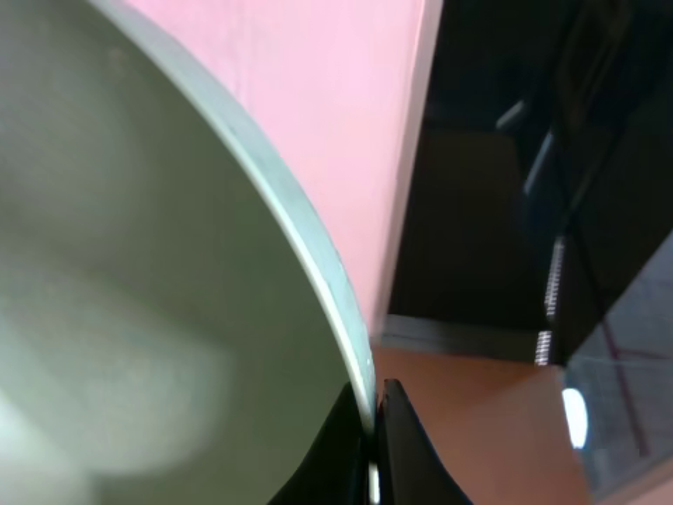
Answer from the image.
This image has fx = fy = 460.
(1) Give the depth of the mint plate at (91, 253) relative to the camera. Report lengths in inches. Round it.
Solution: 5 inches
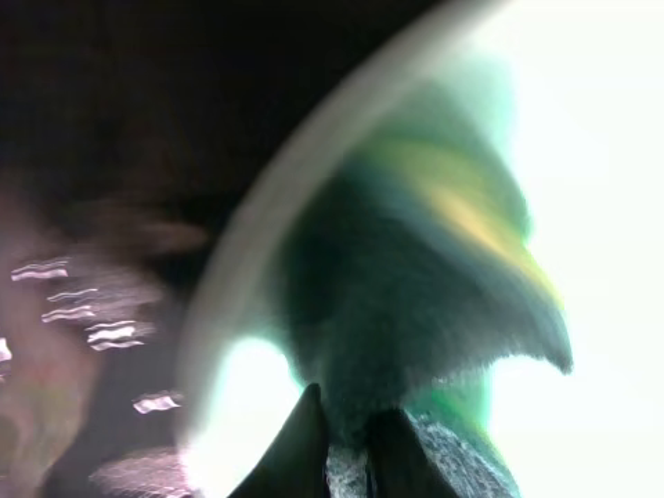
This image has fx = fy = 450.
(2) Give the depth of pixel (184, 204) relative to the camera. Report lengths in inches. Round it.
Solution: 3 inches
